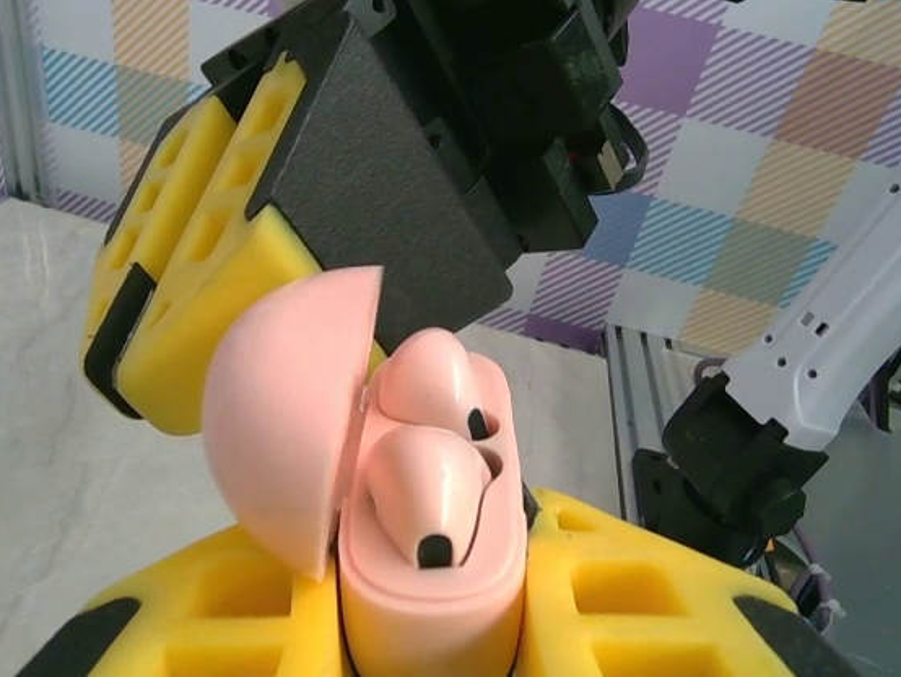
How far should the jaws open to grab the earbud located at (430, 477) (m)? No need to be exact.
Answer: My estimate is 0.01m.
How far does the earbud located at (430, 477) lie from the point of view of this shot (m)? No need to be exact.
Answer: The depth is 0.06m.
